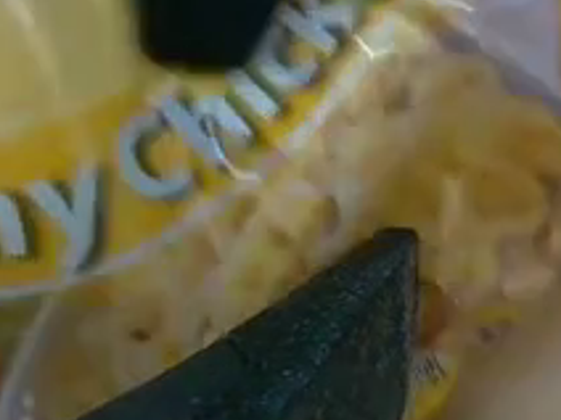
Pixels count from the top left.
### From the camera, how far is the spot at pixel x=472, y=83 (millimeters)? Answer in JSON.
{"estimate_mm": 109}

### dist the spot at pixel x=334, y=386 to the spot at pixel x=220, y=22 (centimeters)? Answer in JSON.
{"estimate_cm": 4.6}

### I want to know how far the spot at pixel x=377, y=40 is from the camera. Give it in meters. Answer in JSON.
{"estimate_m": 0.106}

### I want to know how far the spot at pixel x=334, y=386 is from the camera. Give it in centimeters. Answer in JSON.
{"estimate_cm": 7.6}

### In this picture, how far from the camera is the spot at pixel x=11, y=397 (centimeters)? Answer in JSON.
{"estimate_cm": 10.9}

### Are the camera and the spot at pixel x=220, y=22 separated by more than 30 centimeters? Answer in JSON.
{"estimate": false}

